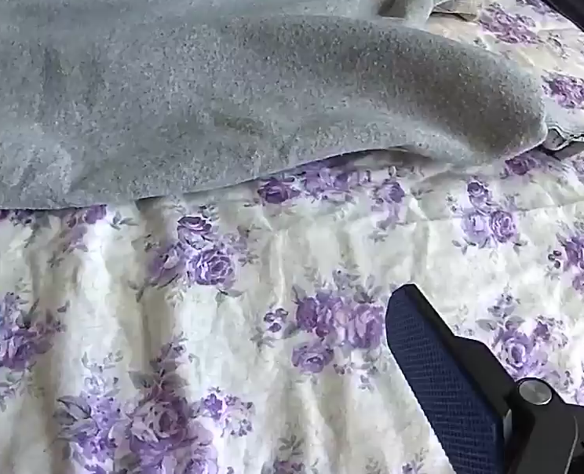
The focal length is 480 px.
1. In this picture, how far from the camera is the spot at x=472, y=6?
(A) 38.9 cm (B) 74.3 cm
A
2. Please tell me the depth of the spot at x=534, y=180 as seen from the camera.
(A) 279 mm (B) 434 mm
A
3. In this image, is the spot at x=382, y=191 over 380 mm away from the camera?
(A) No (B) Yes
A
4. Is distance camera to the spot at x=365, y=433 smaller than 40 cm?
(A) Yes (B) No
A
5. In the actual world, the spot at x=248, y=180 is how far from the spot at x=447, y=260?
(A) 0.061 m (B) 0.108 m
B
